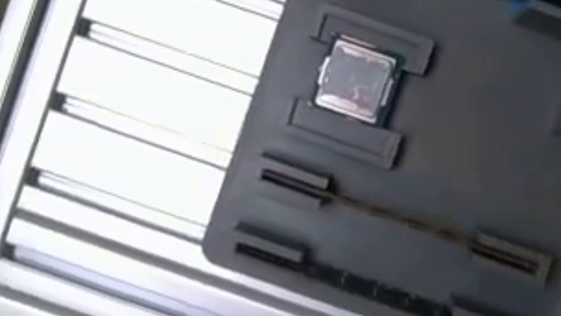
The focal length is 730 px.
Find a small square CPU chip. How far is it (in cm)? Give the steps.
Position in the image: (357, 76)
Endpoints: (322, 68), (392, 92)
Size in pixels = sqrt((392 - 322)**2 + (92 - 68)**2) = 74 px
Actual size ~ 3.5 cm
Distance = focal length * actual size / size in pixels = 730 * 3.5 / 74 = 34.5 cm
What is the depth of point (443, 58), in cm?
35.6
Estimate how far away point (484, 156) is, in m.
0.36
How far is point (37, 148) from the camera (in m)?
0.36
